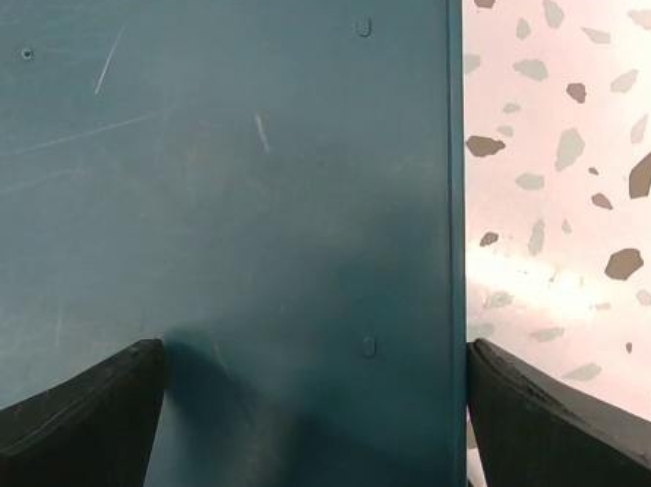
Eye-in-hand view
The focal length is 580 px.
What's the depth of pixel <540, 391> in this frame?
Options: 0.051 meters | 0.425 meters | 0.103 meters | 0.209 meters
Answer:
0.103 meters
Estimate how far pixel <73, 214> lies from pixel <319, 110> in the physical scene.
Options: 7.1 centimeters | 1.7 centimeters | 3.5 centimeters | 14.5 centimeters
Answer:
7.1 centimeters
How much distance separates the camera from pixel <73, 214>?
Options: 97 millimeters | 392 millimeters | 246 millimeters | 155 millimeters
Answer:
155 millimeters
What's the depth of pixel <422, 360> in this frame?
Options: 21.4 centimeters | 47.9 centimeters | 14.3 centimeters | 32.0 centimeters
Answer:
14.3 centimeters
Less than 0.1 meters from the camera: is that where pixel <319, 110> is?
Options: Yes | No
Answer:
No
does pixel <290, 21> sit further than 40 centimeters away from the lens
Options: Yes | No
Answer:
No
